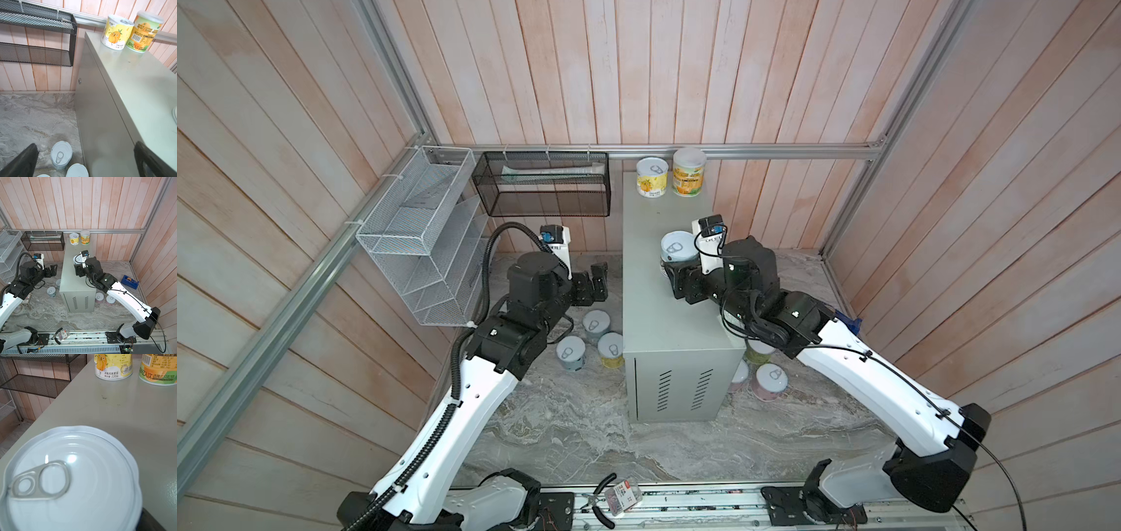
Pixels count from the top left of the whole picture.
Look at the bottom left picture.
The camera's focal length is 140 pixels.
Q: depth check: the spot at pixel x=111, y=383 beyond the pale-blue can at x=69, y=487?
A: Yes.
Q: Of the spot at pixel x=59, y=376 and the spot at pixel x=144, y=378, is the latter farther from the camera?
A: No.
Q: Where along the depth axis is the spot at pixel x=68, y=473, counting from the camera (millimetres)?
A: 85 mm.
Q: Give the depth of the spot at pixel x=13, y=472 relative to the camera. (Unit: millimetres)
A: 87 mm.
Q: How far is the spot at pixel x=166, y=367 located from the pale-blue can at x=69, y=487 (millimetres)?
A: 237 mm.
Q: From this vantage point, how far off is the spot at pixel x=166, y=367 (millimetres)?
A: 227 mm.
